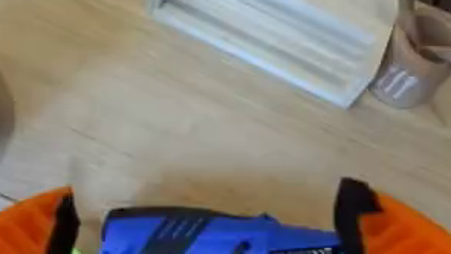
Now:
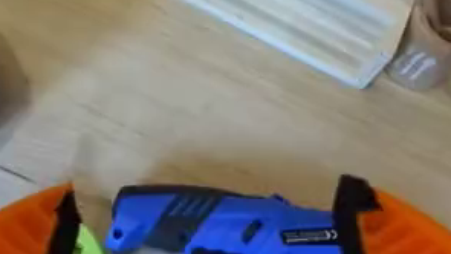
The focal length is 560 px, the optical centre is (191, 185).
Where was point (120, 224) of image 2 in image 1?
[108, 246]
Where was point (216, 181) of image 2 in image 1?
[204, 201]
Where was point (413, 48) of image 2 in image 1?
[395, 67]
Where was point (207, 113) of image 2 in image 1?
[194, 134]
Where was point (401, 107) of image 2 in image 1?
[386, 125]
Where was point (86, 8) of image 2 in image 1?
[74, 34]
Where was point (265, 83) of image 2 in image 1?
[251, 103]
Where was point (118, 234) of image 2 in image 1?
out of view
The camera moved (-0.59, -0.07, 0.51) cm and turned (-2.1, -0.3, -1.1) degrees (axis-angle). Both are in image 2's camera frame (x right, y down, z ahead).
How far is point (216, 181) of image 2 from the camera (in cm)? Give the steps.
In image 1: (204, 201)
Lens distortion: small
Without the rotation = (204, 201) rotated by (2.1, 0.3, 1.1) degrees = (207, 181)
Shift in x = 207 − 216 = -9 px, too small to triangulate
Depth ≈ 41.0 cm
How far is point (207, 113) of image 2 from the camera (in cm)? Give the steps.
In image 1: (194, 134)
Lens distortion: small
Without the rotation = (194, 134) rotated by (2.1, 0.3, 1.1) degrees = (198, 113)
Shift in x = 198 − 207 = -9 px, too small to triangulate
Depth ≈ 42.9 cm
